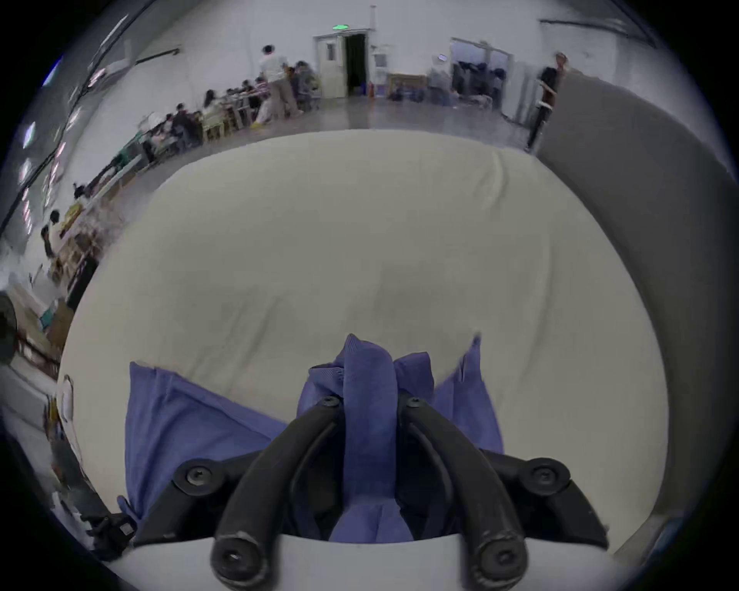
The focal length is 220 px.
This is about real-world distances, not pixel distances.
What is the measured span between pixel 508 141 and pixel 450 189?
3.451 m

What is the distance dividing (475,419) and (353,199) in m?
0.431

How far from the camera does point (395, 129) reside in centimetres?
73.5

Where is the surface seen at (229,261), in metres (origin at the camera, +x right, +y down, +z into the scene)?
(-0.262, -0.064, 0.353)

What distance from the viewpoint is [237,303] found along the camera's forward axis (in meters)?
0.302

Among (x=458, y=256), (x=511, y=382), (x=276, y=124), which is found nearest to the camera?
(x=511, y=382)

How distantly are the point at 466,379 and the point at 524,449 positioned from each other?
12.5cm

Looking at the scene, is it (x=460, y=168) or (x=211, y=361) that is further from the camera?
(x=460, y=168)

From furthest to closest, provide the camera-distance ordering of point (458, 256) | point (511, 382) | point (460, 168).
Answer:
point (460, 168) → point (458, 256) → point (511, 382)

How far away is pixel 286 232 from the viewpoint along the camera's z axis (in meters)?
0.383

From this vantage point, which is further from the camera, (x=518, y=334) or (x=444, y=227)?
(x=444, y=227)

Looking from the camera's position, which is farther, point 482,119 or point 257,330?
point 482,119

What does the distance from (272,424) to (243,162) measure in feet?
2.899

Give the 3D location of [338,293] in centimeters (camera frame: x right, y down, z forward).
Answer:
(-4.4, -0.3, 30.4)

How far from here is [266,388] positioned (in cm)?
23.3

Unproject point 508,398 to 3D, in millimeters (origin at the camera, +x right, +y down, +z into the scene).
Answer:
(168, 124, 212)

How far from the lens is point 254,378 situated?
0.240 metres

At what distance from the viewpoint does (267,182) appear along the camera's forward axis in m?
0.514

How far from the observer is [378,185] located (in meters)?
0.462

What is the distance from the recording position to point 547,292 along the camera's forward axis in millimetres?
288

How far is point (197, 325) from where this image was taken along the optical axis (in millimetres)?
282

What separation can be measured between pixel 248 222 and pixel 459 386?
48.9cm

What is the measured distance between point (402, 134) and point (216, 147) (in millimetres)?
4037
